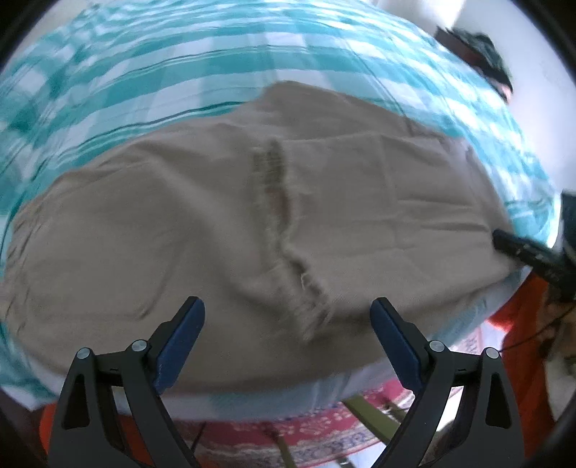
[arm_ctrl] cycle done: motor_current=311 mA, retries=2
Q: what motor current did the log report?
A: 311 mA
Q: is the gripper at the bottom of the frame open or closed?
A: It's open, with a wide gap between the two black fingers.
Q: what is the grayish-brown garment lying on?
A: It's lying on a teal and white bedspread.
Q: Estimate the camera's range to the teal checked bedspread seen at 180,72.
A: 23.7 centimeters
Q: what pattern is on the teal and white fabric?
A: checks or plaid
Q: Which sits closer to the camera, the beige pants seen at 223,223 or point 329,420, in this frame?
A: the beige pants seen at 223,223
